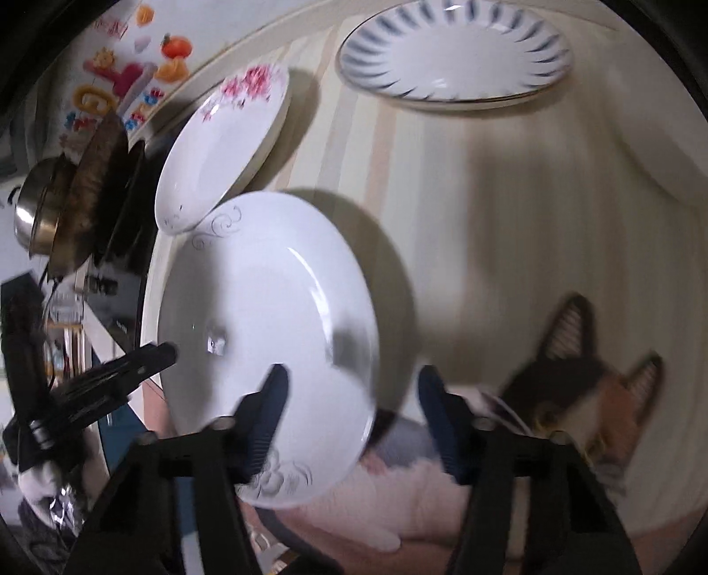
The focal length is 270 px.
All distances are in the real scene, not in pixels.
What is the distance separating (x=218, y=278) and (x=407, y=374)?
0.159 meters

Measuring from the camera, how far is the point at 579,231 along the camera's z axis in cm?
10.6

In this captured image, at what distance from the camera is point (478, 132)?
0.435 ft

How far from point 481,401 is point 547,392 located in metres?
0.037

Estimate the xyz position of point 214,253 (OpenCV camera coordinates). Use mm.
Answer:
(-109, -34, 198)

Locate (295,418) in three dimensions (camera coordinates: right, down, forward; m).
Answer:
(-0.036, 0.078, 0.162)

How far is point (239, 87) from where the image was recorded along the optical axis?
0.221 m

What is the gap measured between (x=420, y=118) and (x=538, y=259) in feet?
0.382

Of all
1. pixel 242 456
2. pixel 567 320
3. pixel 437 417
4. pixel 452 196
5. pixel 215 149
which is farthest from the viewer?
pixel 215 149

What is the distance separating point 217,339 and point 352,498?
0.156 meters

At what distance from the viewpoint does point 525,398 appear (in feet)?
0.367

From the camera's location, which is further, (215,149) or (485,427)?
(215,149)

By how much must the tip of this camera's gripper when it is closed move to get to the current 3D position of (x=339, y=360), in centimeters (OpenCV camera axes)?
(-0.8, -0.1, 2.2)

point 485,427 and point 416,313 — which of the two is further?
point 416,313

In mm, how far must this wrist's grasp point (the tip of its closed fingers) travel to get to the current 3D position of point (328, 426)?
45

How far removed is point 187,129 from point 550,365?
412 millimetres

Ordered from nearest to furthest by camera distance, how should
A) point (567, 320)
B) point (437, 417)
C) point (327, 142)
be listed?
1. point (437, 417)
2. point (567, 320)
3. point (327, 142)

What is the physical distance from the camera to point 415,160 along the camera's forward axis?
0.149m

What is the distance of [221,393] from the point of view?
7.62 inches

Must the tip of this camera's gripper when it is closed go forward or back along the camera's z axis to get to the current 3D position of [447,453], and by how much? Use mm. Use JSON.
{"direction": "back", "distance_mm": 58}

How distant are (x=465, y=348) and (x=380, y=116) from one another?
0.161 m

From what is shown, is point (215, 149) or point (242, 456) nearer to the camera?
point (242, 456)

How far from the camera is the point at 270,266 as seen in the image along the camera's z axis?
0.183 m

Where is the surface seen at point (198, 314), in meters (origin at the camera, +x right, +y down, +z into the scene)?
(-0.129, 0.015, 0.206)

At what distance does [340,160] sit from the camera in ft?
0.563

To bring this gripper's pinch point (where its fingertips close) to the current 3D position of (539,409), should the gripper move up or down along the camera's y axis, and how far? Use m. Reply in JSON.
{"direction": "down", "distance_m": 0.022}

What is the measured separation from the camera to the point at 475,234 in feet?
0.431
